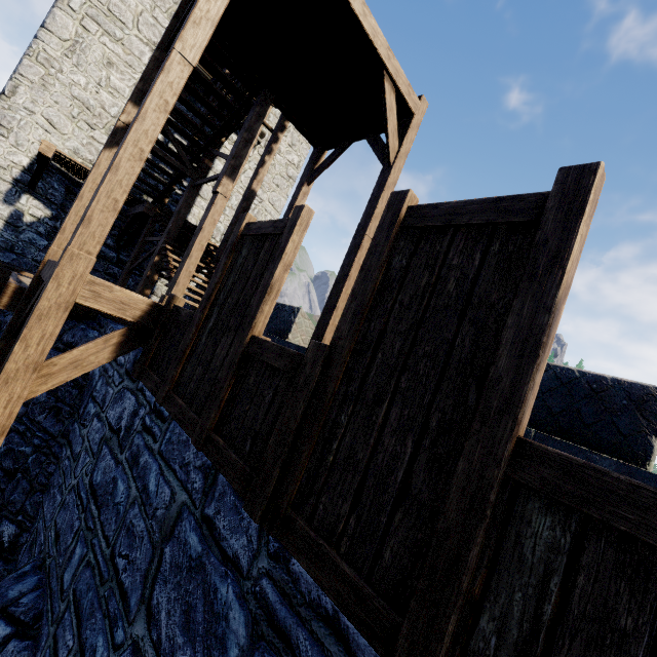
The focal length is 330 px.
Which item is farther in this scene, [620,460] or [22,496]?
[22,496]

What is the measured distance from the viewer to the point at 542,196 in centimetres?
153

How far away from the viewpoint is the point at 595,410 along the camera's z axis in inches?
162

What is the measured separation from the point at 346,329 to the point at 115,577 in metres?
3.07

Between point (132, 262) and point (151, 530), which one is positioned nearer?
point (151, 530)

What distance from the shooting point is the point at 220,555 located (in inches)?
84.7

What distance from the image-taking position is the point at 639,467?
3512 millimetres

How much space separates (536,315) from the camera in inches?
52.9

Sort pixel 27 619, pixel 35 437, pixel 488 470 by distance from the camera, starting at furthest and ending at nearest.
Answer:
pixel 35 437 > pixel 27 619 > pixel 488 470

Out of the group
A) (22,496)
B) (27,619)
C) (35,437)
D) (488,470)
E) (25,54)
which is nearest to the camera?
(488,470)

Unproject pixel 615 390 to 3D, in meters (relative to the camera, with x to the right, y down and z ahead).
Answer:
(3.54, 0.77, 4.05)

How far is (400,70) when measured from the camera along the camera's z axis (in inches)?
244

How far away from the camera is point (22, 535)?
483 cm

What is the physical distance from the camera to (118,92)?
1143 cm

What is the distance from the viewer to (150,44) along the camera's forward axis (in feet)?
38.7

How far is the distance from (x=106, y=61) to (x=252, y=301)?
13.7 m

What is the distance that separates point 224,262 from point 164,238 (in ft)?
21.4

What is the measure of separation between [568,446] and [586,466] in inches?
142

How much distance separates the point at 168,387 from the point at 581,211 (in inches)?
138

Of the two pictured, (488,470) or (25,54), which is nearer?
(488,470)

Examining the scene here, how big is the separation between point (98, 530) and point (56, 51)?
14.1m

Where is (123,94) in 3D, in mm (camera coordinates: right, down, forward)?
(-7189, -8198, 11531)

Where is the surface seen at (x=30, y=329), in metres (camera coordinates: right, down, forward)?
(-3.04, 0.01, 3.35)
